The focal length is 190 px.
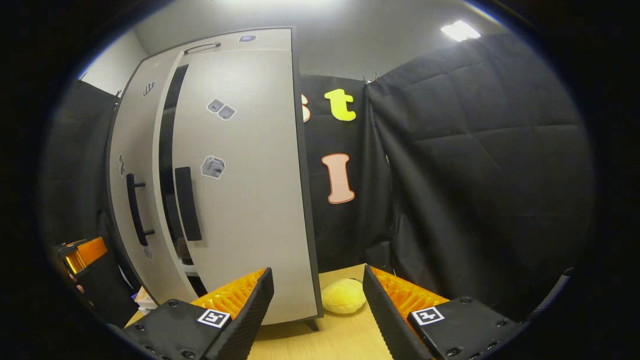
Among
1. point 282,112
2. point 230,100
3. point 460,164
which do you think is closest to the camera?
point 230,100

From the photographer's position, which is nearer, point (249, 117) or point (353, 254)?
point (249, 117)

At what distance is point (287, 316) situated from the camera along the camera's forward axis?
12.67 inches

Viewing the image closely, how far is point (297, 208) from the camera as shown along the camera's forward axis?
0.323 m

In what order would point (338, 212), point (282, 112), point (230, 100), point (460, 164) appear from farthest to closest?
point (338, 212) > point (460, 164) > point (282, 112) > point (230, 100)

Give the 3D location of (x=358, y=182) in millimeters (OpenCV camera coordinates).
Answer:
(226, 16, 1065)

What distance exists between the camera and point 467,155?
0.545 m

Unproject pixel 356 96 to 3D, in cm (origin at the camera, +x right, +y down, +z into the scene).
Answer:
(24.8, -64.0, 111.6)

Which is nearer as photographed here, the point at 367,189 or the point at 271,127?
the point at 271,127

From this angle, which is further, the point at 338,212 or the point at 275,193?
the point at 338,212

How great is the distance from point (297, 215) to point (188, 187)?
192 millimetres

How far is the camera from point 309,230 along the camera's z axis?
13.29 inches

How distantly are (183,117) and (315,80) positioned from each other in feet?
3.386

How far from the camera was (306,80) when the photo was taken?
3.295 ft

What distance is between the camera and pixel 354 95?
1.110 meters

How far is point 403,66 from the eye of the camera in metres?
0.804

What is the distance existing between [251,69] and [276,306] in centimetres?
55.8

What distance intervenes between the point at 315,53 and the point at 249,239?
4.647 ft

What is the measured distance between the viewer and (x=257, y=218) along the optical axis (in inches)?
11.37

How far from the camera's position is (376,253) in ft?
3.269

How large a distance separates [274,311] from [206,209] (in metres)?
0.302

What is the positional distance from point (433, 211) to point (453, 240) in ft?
0.609

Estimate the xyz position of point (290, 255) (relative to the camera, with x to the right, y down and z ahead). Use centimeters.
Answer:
(-5.6, 16.1, 31.8)
